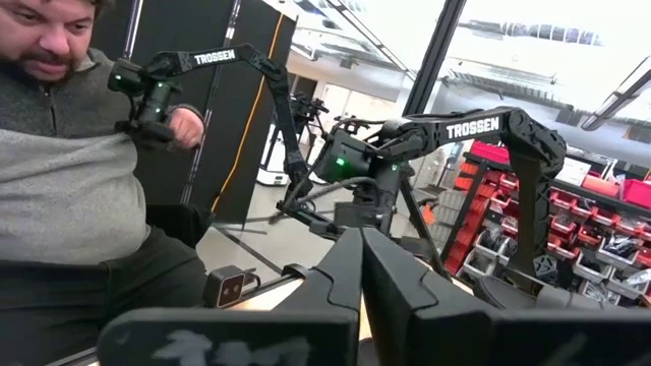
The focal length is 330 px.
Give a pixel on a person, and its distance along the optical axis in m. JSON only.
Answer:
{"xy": [70, 174], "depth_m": 0.578}

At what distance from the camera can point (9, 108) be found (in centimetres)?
51.5

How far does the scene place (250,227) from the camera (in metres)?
2.612

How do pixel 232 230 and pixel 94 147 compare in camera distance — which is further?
pixel 232 230

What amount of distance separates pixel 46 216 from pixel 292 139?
517 mm

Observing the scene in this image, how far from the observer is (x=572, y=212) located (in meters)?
1.679

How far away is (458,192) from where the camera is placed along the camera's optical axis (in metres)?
2.294

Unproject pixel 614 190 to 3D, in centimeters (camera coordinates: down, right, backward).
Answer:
(3.1, 139.4, -158.3)

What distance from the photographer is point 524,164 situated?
569 mm

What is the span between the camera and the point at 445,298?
61 mm

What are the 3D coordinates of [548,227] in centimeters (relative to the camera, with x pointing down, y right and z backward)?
(7.8, 39.9, -59.0)

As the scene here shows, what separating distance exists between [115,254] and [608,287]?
1.933 meters

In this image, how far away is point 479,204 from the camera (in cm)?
208.0

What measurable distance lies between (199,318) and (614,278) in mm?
2057

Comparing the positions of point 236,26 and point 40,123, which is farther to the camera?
point 236,26

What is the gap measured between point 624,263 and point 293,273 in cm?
171.9

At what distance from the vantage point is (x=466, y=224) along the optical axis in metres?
2.141

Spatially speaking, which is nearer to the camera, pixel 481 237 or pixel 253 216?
pixel 481 237
